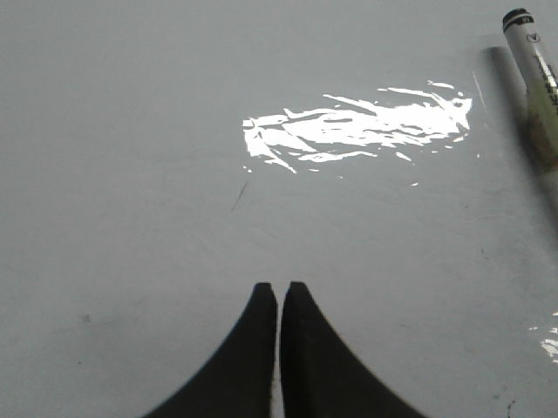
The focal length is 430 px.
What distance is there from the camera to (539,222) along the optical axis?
205mm

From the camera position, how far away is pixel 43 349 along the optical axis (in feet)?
0.552

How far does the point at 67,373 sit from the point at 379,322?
12.5cm

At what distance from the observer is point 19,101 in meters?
0.205

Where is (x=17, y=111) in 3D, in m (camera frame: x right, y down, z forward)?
(-0.123, -0.038, 0.203)

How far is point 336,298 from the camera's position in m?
0.184

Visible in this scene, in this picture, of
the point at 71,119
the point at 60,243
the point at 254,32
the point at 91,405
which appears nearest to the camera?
the point at 91,405

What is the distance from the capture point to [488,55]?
0.788 feet

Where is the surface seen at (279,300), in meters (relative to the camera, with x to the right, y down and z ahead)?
(0.000, 0.025, 0.101)

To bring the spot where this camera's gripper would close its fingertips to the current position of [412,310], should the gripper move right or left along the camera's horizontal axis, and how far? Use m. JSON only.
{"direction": "right", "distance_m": 0.057}

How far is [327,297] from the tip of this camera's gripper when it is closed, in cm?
7.2

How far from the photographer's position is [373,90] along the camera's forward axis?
224mm

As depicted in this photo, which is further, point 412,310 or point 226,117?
point 226,117

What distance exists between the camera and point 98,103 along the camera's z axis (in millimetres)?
209

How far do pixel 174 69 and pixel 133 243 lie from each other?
0.300 ft

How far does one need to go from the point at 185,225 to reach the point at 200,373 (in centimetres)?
12.1

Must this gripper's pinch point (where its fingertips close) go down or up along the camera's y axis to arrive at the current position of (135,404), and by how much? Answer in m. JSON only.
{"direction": "down", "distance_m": 0.048}

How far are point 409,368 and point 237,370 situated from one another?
0.126 m

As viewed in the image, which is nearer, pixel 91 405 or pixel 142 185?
pixel 91 405

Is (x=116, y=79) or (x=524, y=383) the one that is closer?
(x=524, y=383)

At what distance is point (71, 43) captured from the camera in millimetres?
220

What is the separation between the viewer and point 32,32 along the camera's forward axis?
22.0cm

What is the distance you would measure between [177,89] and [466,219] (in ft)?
0.501

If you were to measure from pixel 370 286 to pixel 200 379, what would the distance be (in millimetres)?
128

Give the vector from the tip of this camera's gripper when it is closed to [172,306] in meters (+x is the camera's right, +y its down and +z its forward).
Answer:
(-0.044, 0.014, 0.061)

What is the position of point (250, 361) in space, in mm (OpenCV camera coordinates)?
(-5, 30, 76)

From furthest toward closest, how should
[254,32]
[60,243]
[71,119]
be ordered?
1. [254,32]
2. [71,119]
3. [60,243]
